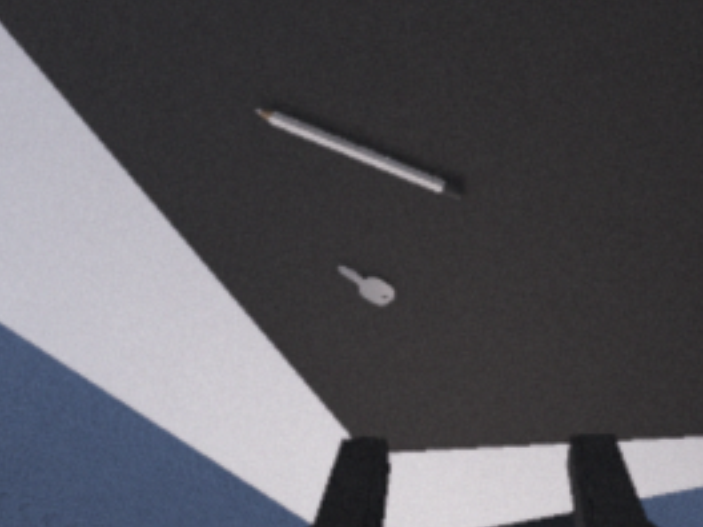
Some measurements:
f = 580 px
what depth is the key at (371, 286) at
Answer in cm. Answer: 42.7 cm
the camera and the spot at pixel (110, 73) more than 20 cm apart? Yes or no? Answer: yes
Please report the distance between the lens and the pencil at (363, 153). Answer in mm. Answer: 344 mm
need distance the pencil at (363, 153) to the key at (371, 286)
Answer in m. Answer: 0.117 m
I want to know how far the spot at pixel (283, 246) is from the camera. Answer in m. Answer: 0.434 m
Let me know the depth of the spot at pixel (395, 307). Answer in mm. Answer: 440 mm
